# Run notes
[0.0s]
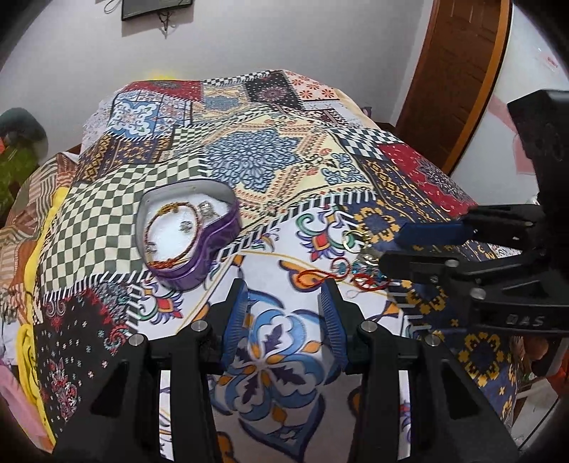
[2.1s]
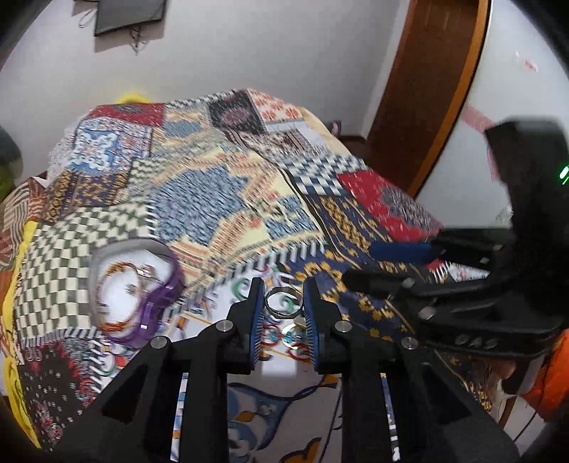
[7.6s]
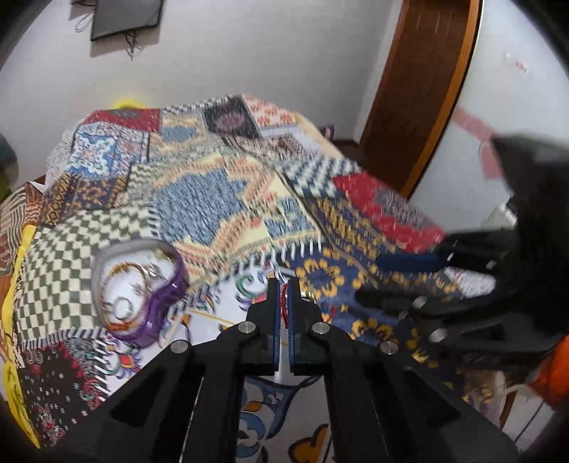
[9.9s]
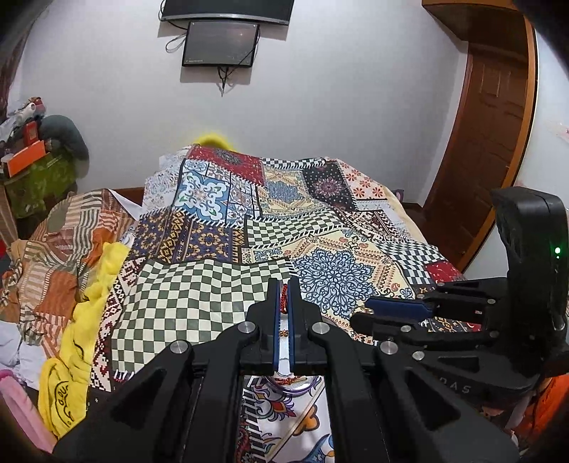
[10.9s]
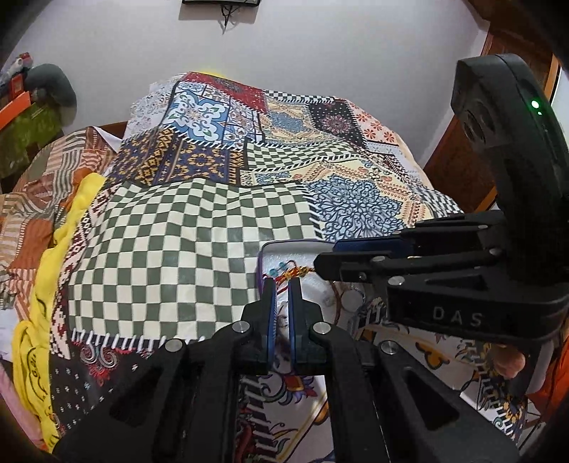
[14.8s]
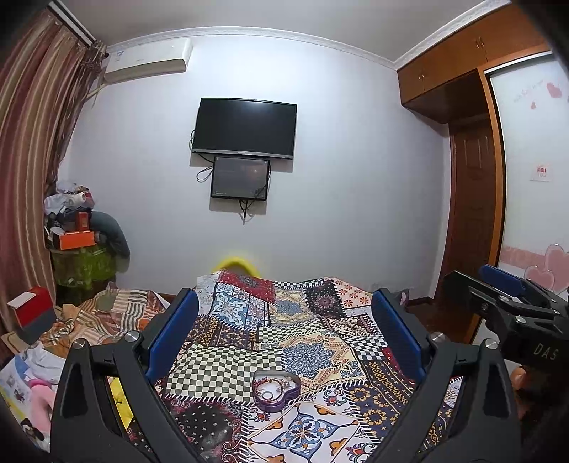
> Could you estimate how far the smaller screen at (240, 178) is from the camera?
Approx. 145.5cm.
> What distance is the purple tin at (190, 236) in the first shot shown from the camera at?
Approx. 16.7cm.
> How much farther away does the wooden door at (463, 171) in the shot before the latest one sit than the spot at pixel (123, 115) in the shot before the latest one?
Approx. 48.5cm.
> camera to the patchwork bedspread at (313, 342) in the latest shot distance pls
Approx. 52.8cm.
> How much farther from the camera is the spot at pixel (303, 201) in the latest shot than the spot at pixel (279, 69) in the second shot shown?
42.6cm.
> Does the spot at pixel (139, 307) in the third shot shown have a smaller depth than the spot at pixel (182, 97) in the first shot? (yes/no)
Yes.
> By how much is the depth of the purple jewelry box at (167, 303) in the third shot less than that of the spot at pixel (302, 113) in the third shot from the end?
109.5cm.
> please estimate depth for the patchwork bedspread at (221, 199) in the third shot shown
Approx. 25.7cm.
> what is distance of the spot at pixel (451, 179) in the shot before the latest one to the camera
Approx. 153.2cm.
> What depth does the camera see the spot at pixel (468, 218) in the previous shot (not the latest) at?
Approx. 9.8cm.
